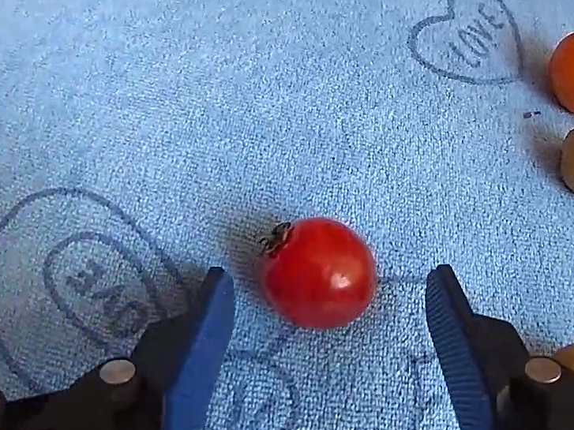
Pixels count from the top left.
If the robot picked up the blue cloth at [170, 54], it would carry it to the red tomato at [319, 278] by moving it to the right in the frame.
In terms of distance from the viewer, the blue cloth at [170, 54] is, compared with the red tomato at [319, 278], farther.
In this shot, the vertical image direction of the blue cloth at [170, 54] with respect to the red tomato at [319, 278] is up.
